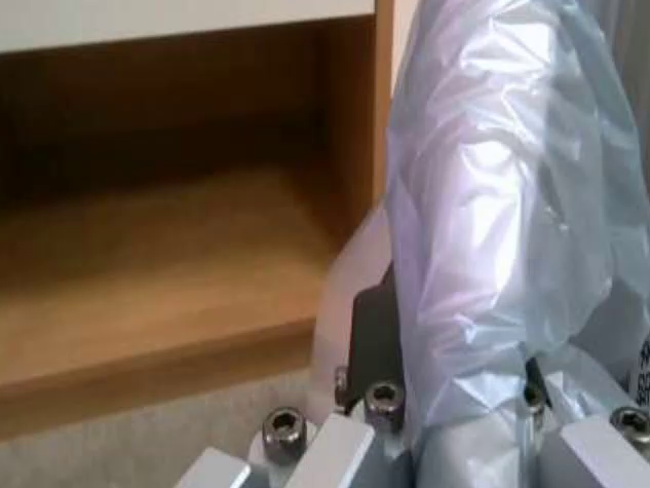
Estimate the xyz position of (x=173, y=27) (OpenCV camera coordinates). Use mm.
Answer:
(-90, -97, 315)

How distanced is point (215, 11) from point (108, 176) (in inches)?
14.29

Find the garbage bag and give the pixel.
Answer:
(512,204)

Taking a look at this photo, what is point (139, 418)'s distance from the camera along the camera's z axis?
0.498 m

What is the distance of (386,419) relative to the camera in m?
0.100

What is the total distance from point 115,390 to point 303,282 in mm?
191

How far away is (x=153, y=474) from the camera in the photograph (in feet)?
1.521

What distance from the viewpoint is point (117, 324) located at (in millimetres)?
482

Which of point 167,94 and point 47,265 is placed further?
point 167,94

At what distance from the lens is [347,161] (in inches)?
19.36

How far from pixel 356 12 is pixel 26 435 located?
42.5cm

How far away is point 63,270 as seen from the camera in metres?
0.529

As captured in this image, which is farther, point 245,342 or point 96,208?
point 96,208

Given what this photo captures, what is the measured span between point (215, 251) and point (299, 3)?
26.3cm

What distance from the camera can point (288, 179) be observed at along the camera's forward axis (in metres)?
0.599

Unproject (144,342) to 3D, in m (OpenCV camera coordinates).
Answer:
(-0.161, 0.067, 0.468)

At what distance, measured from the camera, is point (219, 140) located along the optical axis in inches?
25.93
